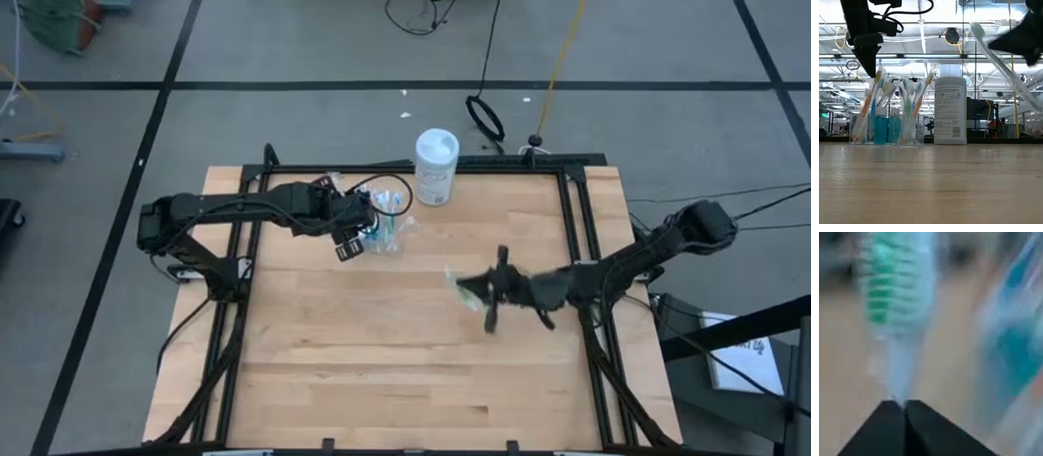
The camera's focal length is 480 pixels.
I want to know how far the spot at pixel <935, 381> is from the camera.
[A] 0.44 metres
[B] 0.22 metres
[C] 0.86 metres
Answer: A
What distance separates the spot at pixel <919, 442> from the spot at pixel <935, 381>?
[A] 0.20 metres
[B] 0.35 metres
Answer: B
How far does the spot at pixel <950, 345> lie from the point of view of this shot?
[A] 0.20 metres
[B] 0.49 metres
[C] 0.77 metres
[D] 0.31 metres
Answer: B
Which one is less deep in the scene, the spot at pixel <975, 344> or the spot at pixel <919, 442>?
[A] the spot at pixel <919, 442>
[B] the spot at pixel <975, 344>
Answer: A
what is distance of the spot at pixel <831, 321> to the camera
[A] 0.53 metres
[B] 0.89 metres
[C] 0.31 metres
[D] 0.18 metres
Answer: A
